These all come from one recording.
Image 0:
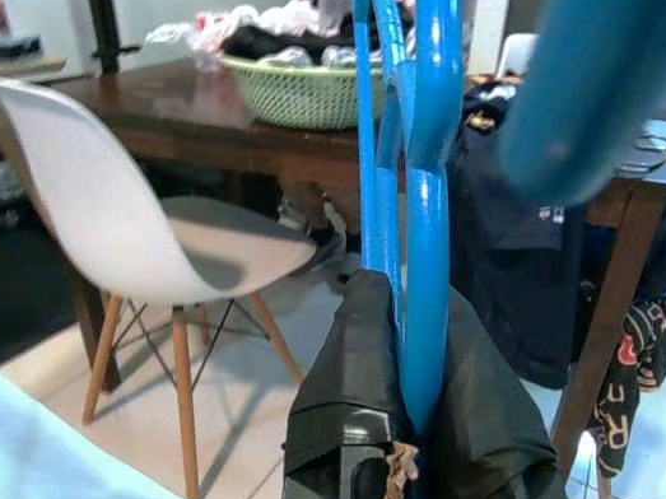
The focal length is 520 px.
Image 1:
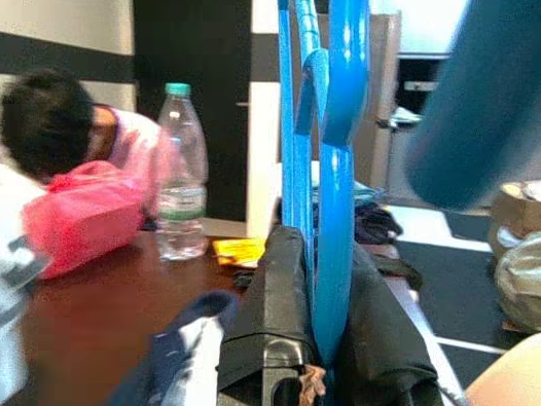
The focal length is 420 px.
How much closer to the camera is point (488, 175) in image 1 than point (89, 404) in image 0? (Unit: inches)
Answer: 38.4in.
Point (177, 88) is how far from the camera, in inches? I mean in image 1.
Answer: 22.9in.
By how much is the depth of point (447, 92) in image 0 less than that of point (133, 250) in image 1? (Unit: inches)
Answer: 23.0in.
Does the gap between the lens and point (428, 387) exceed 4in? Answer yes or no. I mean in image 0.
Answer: No.
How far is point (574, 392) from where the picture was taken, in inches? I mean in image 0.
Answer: 29.8in.
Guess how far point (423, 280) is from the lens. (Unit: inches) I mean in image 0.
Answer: 2.6in.
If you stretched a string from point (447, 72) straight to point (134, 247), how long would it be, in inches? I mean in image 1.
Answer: 25.9in.
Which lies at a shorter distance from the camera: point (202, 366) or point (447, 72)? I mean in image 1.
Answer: Point (447, 72).
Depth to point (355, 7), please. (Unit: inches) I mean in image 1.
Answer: 2.5in.
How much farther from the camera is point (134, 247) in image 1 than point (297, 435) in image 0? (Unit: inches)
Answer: 23.8in.
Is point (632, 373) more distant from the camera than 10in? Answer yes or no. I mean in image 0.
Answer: Yes.
